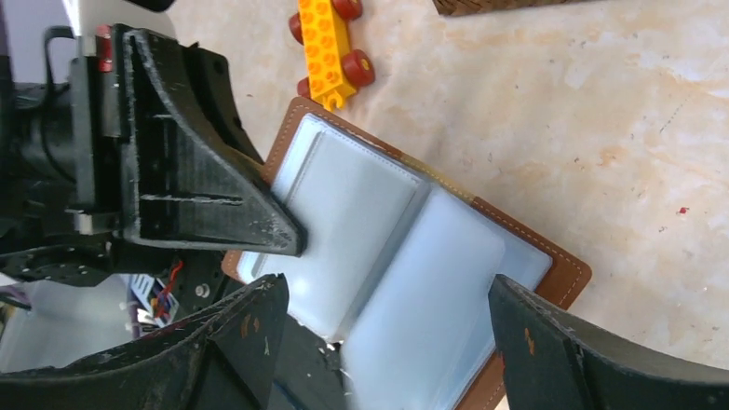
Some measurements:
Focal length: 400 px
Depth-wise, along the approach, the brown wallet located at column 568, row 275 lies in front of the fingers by 0.006 meters.
